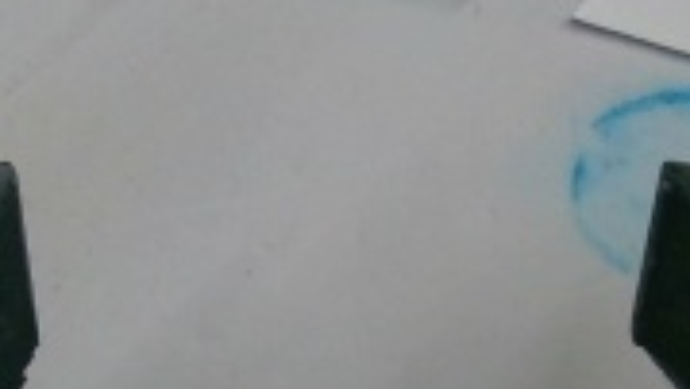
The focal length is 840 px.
Work out how far pixel (132, 217) is from the camera's viewpoint.
1: 3.9 inches
2: 7.3 inches
2
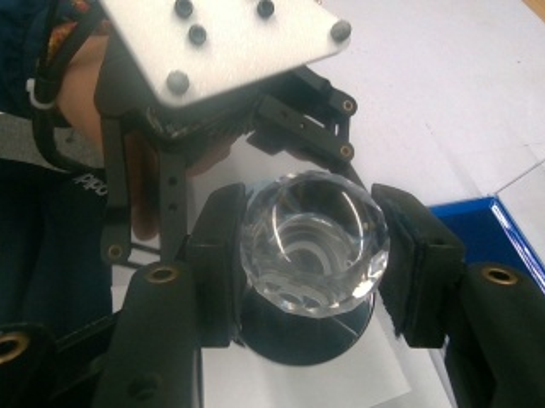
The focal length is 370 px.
Work out how far pixel (0, 211) is from the camera's viewpoint.
1: 10.6 inches
2: 3.7 inches
3: 6.3 inches
1
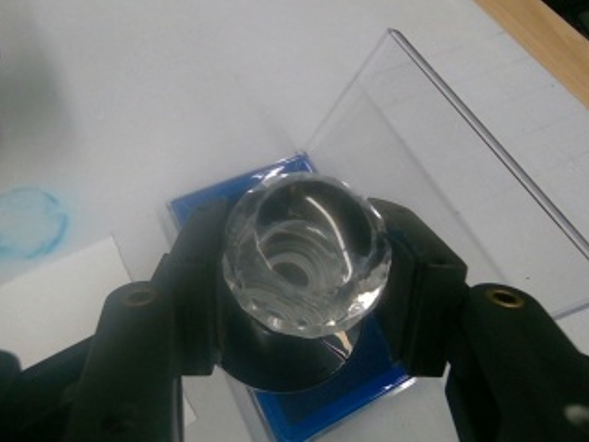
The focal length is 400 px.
Work out how far pixel (185, 132) is from the camera's viewpoint.
1: 21.5 inches
2: 6.8 inches
3: 14.7 inches
4: 10.0 inches
4
